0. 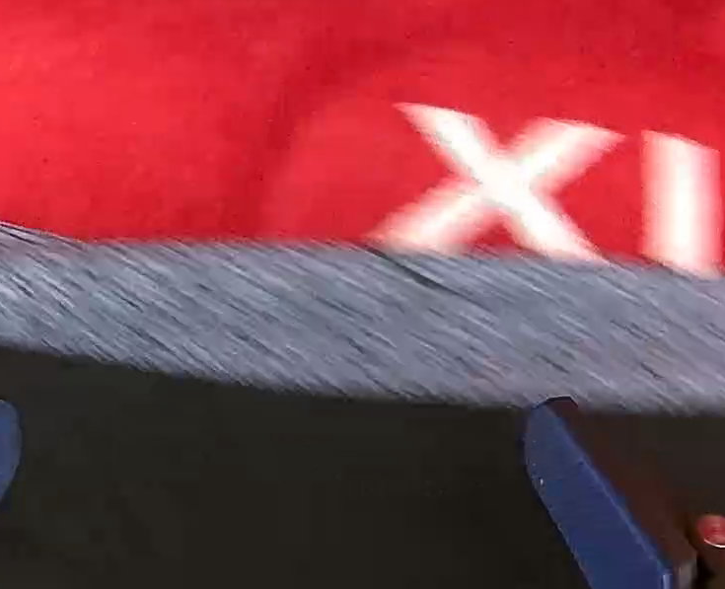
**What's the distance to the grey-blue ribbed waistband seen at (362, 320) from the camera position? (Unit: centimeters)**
In this image, the depth of the grey-blue ribbed waistband seen at (362, 320) is roughly 13.4 cm.

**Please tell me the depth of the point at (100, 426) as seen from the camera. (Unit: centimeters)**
The estimated depth of the point at (100, 426) from the camera is 13.0 cm.

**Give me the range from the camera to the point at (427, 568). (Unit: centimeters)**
The point at (427, 568) sits 13.0 cm from the camera.

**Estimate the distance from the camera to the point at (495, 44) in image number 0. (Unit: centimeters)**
By my estimate, the point at (495, 44) in image number 0 is 17.0 cm from the camera.

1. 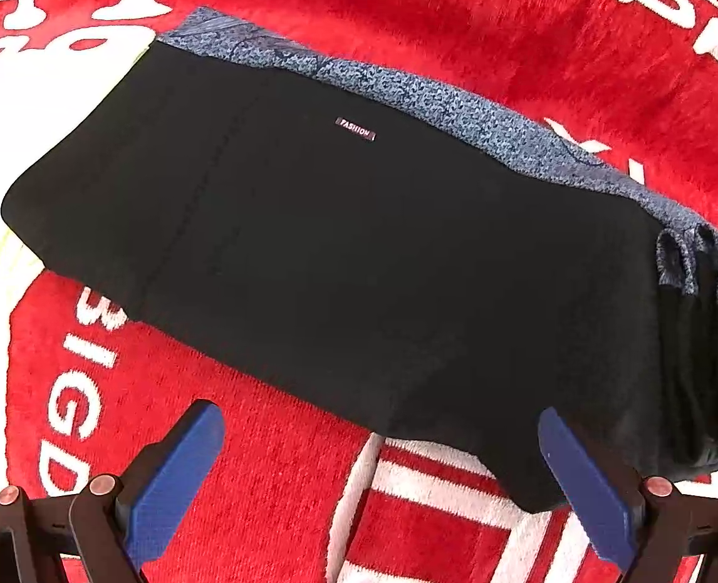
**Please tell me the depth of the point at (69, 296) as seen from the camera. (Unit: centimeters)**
The distance between the camera and the point at (69, 296) comes out to 15.5 cm.

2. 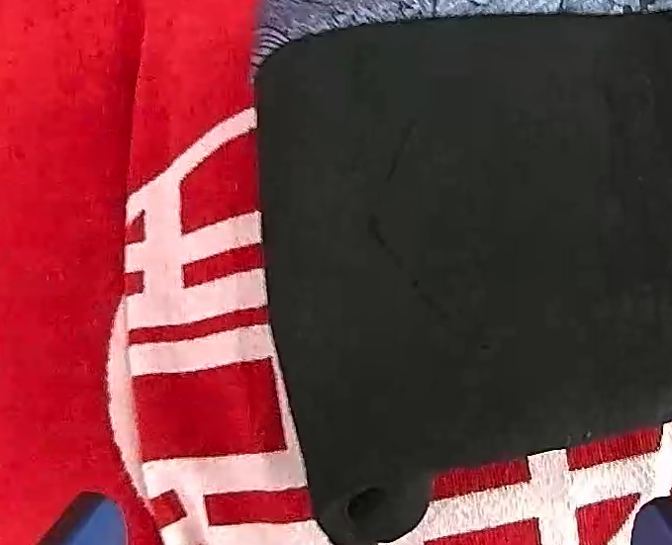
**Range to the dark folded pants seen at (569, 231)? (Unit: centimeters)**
By my estimate, the dark folded pants seen at (569, 231) are 19.8 cm from the camera.

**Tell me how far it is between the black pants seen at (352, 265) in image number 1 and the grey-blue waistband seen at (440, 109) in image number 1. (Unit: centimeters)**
Straight-line distance, the black pants seen at (352, 265) in image number 1 to the grey-blue waistband seen at (440, 109) in image number 1: 10.3 cm.

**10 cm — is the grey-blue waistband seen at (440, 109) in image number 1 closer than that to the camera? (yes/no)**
No.

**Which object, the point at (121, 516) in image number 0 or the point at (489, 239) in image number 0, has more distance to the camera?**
Comparing the point at (121, 516) in image number 0 with the point at (489, 239) in image number 0, the object at greater depth is the point at (489, 239) in image number 0.

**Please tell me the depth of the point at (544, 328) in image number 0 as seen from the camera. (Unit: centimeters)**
The point at (544, 328) in image number 0 lies at roughly 13.7 cm from the camera.

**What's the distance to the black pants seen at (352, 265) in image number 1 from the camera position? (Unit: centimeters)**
Along the camera's viewing axis, the black pants seen at (352, 265) in image number 1 is 17.4 cm out.

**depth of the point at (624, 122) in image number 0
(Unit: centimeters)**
The point at (624, 122) in image number 0 sits 17.8 cm from the camera.

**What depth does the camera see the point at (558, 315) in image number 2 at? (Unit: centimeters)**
The depth of the point at (558, 315) in image number 2 is 19.1 cm.

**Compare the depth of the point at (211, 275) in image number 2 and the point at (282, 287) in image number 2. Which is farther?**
In terms of distance to the camera, between the point at (211, 275) in image number 2 and the point at (282, 287) in image number 2 the larger belongs to the point at (211, 275) in image number 2.

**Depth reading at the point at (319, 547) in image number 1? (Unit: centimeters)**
In camera coordinates, the point at (319, 547) in image number 1 has a depth of 15.5 cm.

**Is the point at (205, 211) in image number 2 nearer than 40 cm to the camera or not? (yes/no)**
Yes.

